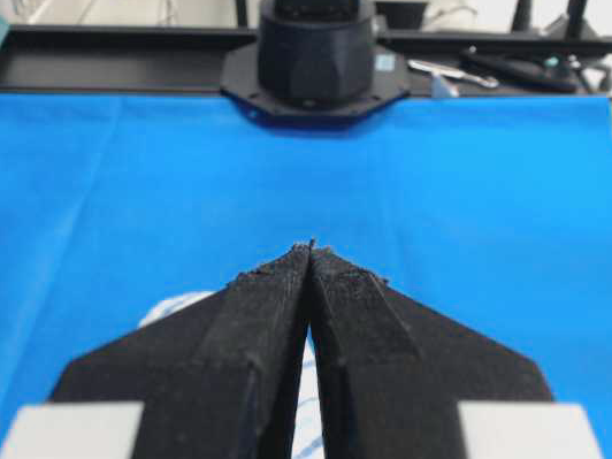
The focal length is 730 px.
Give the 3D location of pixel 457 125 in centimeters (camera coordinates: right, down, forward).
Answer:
(15.8, -10.8, 76.6)

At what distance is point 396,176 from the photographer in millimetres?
681

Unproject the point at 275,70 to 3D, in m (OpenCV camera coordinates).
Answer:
(-0.032, -0.167, 0.773)

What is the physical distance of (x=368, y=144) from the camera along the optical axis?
0.734 m

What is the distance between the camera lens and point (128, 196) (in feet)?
2.115

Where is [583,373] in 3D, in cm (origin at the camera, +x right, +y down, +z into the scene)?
(3.8, 2.0, 10.1)

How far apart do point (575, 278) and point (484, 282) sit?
0.443m

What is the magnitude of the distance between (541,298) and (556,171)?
606 mm

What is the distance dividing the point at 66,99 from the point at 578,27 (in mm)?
640

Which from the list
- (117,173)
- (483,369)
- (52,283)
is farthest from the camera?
(117,173)

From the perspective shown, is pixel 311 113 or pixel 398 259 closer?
pixel 398 259

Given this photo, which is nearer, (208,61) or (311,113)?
(311,113)

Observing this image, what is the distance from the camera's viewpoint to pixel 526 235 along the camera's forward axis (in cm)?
60.4

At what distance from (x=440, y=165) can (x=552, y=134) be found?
14.3 cm

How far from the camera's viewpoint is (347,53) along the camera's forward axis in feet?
2.480

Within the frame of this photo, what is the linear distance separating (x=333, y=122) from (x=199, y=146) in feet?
0.458

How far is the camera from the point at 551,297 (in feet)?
0.402

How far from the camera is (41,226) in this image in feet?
1.980

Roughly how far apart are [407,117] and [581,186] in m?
0.194

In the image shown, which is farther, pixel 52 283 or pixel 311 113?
pixel 311 113

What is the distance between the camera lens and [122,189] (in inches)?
25.76

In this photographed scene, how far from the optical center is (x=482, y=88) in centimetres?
86.9

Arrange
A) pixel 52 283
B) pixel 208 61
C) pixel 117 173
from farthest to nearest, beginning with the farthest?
pixel 208 61
pixel 117 173
pixel 52 283
